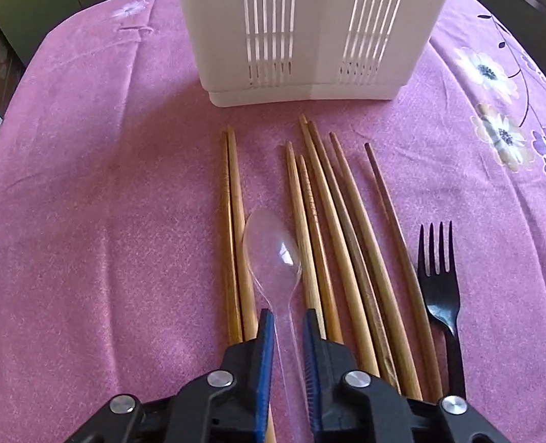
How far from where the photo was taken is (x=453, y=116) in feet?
0.640

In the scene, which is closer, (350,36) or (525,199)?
(350,36)

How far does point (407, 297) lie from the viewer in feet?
0.484

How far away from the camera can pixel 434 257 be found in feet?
0.509

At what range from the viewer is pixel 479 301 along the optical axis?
0.145 meters

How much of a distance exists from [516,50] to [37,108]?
51.4 centimetres

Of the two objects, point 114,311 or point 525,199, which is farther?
point 525,199

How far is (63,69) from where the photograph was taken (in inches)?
9.02

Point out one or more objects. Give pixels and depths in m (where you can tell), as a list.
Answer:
- wooden chopsticks (339, 241): 0.155 m
- purple floral tablecloth (85, 241): 0.161 m
- black plastic fork (438, 275): 0.150 m
- white utensil holder (314, 12): 0.128 m
- clear plastic spoon (274, 255)

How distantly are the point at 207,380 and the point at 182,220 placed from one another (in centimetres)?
10.5

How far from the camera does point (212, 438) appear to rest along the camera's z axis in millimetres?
60

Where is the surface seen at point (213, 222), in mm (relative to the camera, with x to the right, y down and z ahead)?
(-31, 0, 165)

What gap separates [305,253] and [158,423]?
0.353 feet

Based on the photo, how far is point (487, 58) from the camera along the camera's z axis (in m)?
0.231

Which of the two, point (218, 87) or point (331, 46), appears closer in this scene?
point (331, 46)

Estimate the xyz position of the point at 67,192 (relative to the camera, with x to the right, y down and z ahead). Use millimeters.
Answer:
(-137, -21, 175)

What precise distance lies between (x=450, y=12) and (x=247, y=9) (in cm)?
29.8

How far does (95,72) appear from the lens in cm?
22.1
